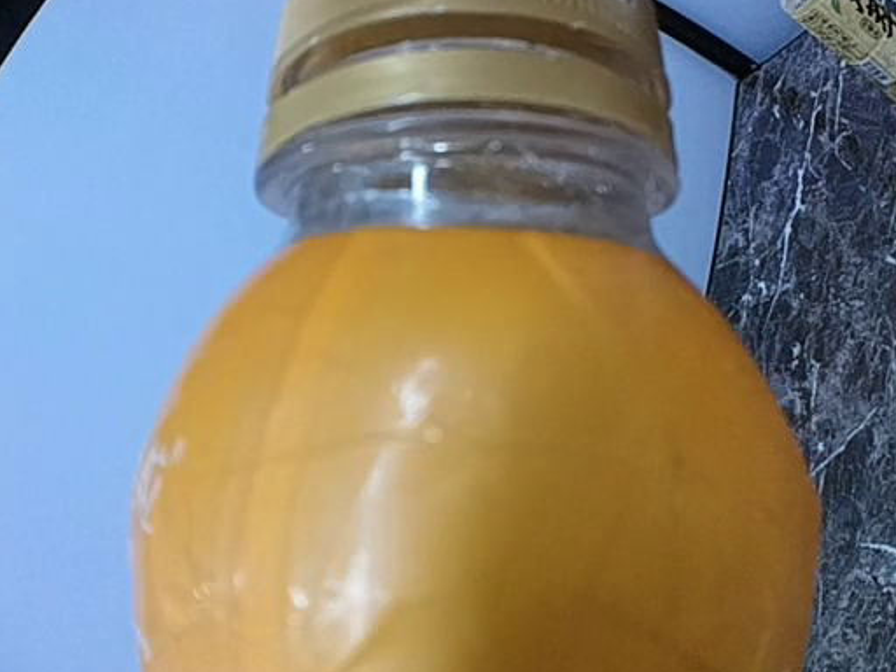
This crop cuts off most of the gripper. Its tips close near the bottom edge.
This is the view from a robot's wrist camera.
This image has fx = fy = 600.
### where's the gold cap from the tool tip, lateral vertical and depth
Reply in plain English.
That's 0.1in to the left, 3.8in up and 0.3in forward.

